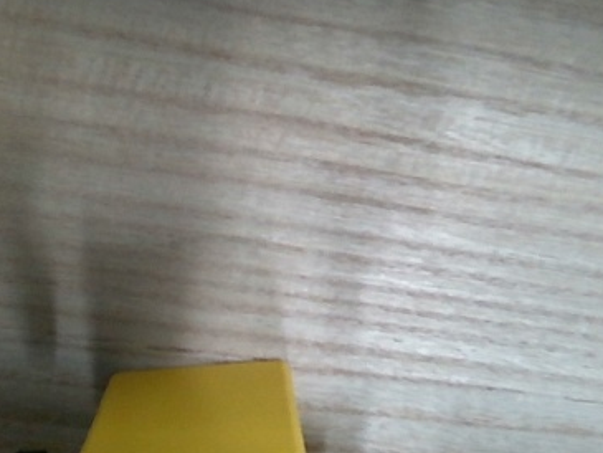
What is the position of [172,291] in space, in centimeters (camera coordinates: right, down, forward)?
(-3.4, 1.7, 16.7)

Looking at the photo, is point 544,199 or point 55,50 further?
point 544,199

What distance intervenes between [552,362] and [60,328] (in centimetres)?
13.6

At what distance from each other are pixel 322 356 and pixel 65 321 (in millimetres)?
70

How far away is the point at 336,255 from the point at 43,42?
8.9cm

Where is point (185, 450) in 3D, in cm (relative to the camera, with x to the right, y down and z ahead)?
(-2.5, 4.8, 13.4)

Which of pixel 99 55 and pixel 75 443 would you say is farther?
pixel 75 443

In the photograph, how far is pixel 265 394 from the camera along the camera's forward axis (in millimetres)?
155

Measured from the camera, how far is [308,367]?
0.176 metres

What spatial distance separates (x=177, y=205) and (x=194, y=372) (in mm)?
45

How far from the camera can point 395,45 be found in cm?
15.8

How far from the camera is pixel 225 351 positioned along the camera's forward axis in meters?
0.173

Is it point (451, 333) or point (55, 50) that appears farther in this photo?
point (451, 333)

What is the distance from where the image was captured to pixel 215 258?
166mm

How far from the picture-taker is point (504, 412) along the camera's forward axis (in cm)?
18.5

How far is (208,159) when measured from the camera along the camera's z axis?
0.160 m

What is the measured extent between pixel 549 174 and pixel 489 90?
2.7 cm

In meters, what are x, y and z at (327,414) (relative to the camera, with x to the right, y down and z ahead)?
(0.007, 0.053, 0.180)

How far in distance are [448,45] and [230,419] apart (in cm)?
10.3

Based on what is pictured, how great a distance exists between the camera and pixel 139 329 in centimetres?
16.9

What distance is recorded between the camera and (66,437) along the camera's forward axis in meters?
0.174
